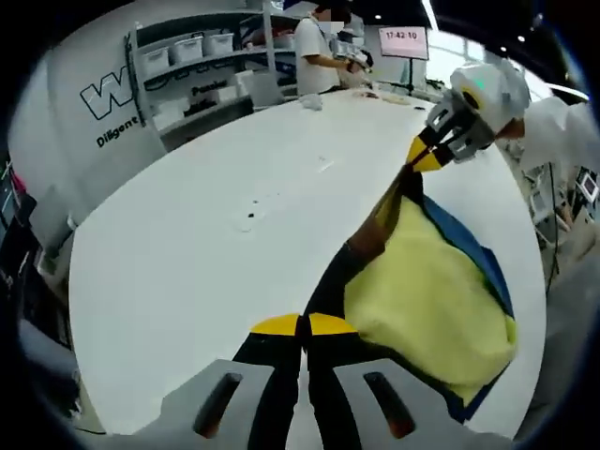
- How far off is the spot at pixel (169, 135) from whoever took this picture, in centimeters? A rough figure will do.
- 172 centimeters
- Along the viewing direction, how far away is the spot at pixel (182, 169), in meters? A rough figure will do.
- 0.48 meters
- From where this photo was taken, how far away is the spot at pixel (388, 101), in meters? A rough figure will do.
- 1.02 meters
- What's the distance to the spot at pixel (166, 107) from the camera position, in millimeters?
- 1334 millimeters
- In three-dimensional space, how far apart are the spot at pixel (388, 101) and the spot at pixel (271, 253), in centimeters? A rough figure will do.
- 127 centimeters
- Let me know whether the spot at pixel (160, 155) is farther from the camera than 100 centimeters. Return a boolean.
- false
